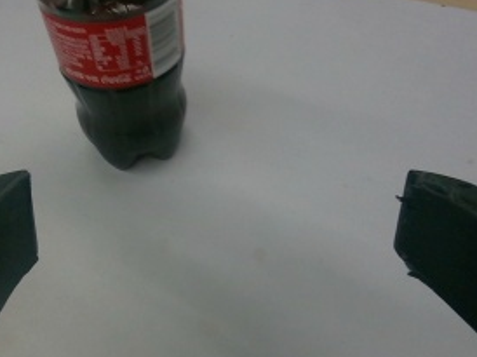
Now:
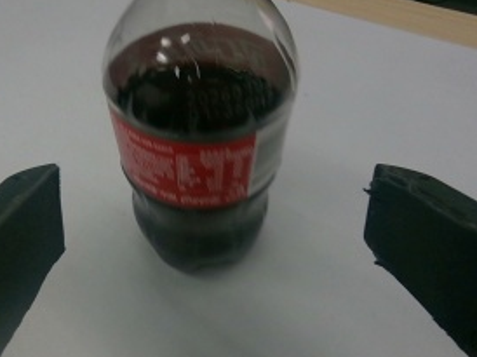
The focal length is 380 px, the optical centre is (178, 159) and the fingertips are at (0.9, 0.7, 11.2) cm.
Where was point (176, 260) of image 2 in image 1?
[115, 156]
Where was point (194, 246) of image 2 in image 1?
[123, 137]
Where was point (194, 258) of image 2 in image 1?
[126, 150]
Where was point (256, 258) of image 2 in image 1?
[186, 156]
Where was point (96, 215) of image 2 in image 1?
[52, 136]
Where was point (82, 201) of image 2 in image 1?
[40, 127]
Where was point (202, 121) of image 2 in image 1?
[101, 2]
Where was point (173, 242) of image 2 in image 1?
[108, 138]
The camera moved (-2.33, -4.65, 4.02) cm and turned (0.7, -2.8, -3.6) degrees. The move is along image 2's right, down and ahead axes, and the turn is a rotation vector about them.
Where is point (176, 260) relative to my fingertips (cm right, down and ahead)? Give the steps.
Match in image 1: (115, 156)
Lens distortion: small
Without the rotation = (115, 156) rotated by (-0.7, 2.8, 3.6) degrees = (134, 157)
Shift in y = 157 - 260 = -103 px
Pixels from centre = 157 - 159 = -2 px
Depth = (focal length * move down - pixels from centre * move ahead) / shift = (380 * (-4.65) - (-2) * 4.02) / (-103) = (-1767 - (-8.04)) / (-103) = -1758.96 / (-103) = 17.1 cm
Right of the camera = (x - centre x) * depth / focal length = (176 - 178) * 17.1 / 380 = -0.1 cm
Down from the camera = (y - centre y) * depth / focal length = (260 - 159) * 17.1 / 380 = 4.5 cm
From the fingertips = (right, down, depth) - fingertips = (-0.1, 4.5, 17.1) - (0.9, 0.7, 11.2) = (-1.0, 3.8, 5.9) cm
Between the fingers? no
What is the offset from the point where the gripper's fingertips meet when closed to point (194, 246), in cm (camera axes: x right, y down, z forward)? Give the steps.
Match in image 1: (123, 137)
Lens distortion: small
Without the rotation = (123, 137) rotated by (-0.7, 2.8, 3.6) degrees = (143, 139)
Shift in y = 139 - 246 = -107 px
Pixels from centre = 139 - 159 = -20 px
Depth = (focal length * move down - pixels from centre * move ahead) / shift = (380 * (-4.65) - (-20) * 4.02) / (-107) = (-1767 - (-80.4)) / (-107) = -1686.6 / (-107) = 15.8 cm
Right of the camera = (x - centre x) * depth / focal length = (194 - 178) * 15.8 / 380 = 0.7 cm
Down from the camera = (y - centre y) * depth / focal length = (246 - 159) * 15.8 / 380 = 3.6 cm
From the fingertips = (right, down, depth) - fingertips = (0.7, 3.6, 15.8) - (0.9, 0.7, 11.2) = (-0.2, 2.9, 4.6) cm
Between the fingers? no
